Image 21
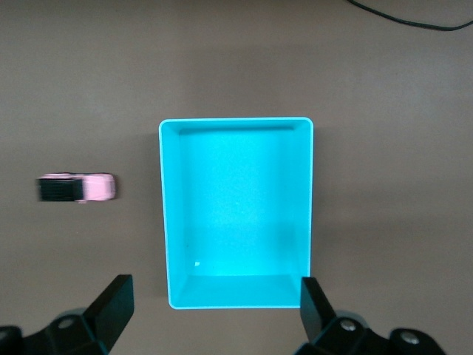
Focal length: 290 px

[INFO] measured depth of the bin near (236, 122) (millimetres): 462
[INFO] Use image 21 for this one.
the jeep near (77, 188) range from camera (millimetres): 506
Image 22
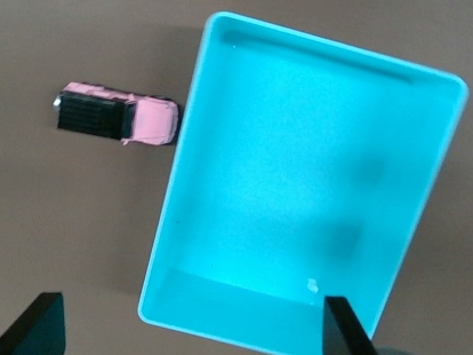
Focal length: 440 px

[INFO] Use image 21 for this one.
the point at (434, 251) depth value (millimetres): 559
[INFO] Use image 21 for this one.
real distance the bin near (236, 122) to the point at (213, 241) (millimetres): 236
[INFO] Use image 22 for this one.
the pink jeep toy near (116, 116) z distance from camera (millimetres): 441
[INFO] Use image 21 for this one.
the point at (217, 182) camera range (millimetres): 541
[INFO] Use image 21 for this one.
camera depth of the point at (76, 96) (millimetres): 529
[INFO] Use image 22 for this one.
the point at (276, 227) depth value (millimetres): 522
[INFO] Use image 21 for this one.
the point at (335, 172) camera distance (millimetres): 541
